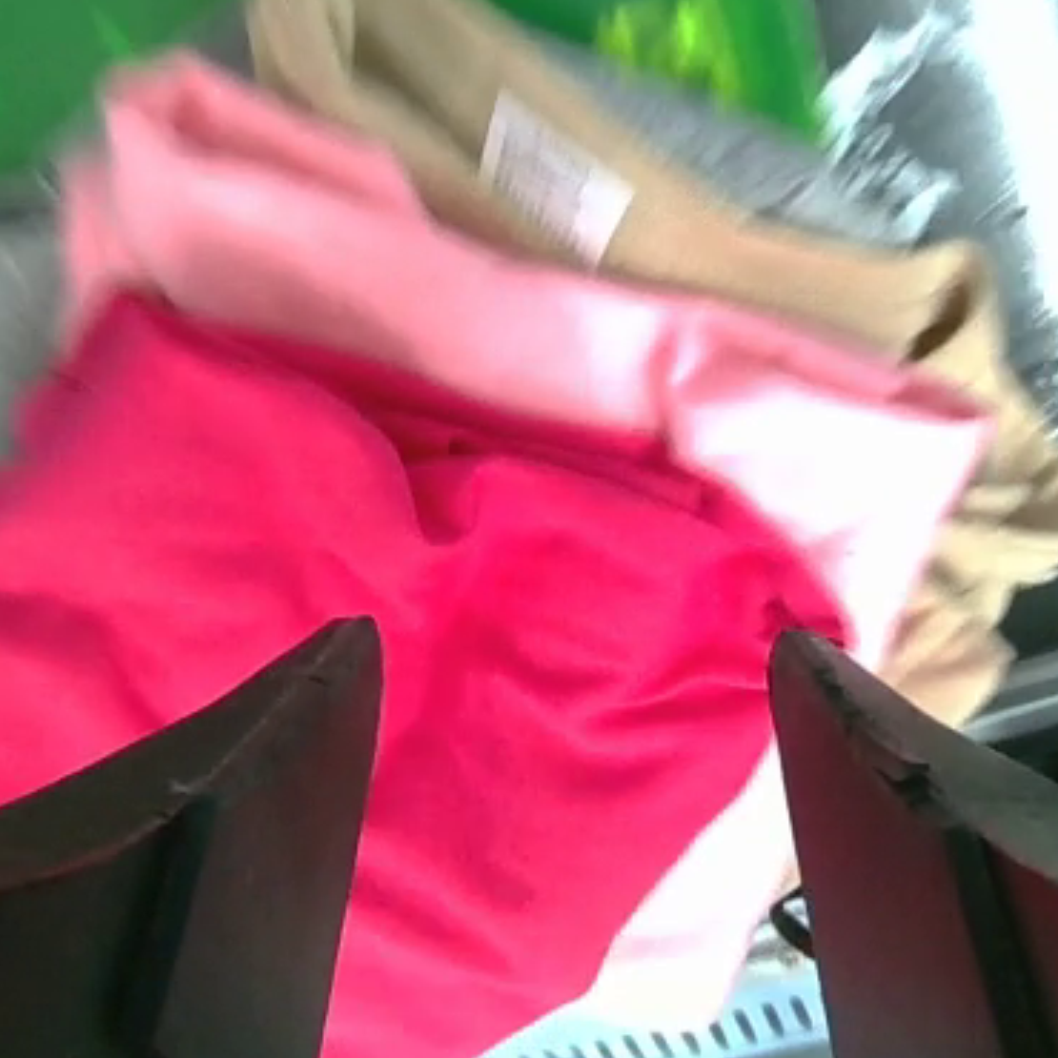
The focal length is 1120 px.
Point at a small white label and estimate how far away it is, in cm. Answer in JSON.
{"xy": [544, 172], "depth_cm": 21.3}
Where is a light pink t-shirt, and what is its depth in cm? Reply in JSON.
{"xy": [530, 344], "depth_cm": 21.7}
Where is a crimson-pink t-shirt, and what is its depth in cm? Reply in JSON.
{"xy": [444, 699], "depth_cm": 23.6}
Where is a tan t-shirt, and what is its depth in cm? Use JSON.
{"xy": [673, 230], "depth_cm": 21.9}
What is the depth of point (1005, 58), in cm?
25.7
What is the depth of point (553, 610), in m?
0.225
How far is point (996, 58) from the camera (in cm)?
25.7
